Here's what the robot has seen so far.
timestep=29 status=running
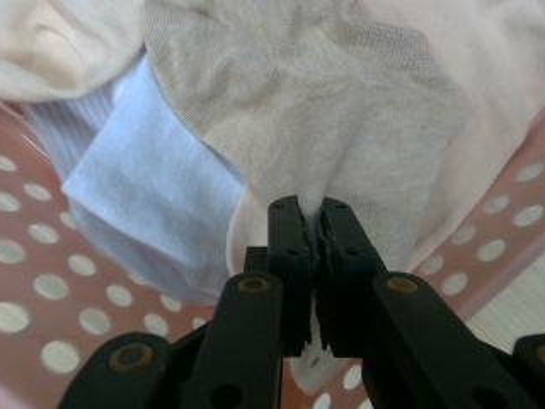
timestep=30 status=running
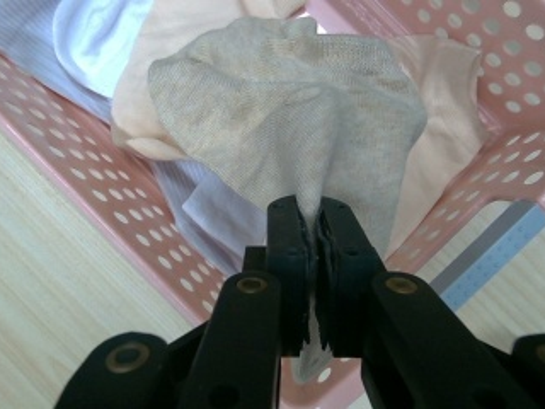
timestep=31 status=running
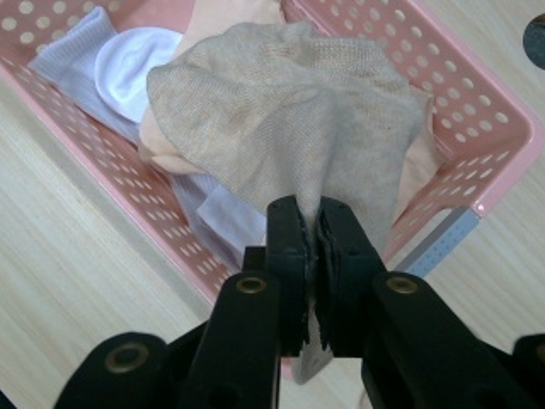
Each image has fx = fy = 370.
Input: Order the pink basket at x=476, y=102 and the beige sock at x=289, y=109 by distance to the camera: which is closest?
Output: The beige sock.
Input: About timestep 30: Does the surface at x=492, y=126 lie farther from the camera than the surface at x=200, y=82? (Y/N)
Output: Y.
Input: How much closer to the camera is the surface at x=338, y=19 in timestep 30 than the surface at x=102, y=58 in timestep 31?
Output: 44mm.
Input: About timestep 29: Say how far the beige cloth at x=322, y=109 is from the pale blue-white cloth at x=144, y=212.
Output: 65mm.
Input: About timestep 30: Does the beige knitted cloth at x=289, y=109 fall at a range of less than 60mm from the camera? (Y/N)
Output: N.
